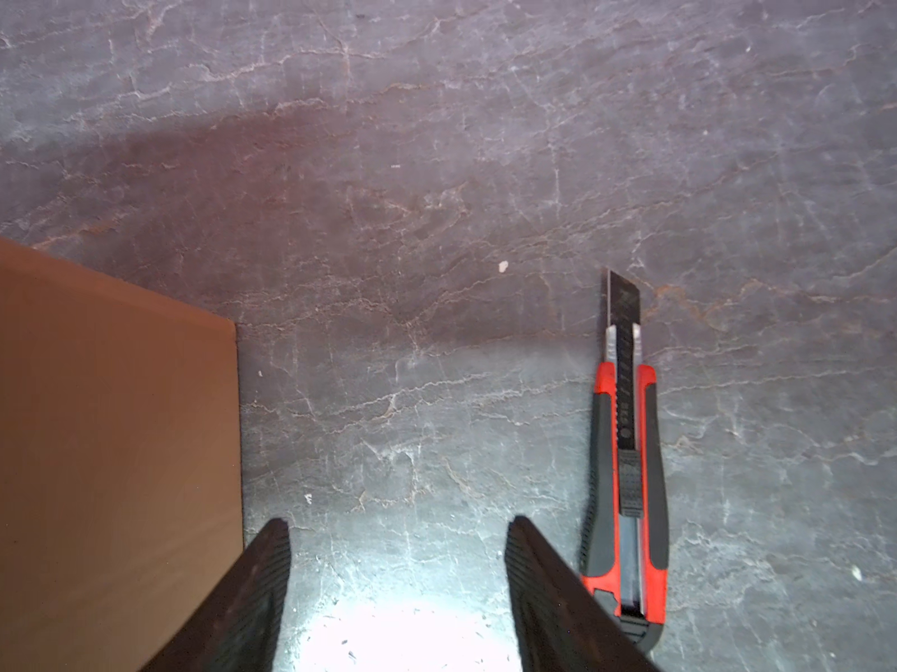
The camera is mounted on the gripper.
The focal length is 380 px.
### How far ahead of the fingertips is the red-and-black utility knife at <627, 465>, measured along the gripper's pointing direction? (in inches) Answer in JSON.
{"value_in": 3.4}

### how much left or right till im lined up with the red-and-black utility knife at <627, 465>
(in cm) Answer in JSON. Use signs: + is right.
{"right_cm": 12.6}

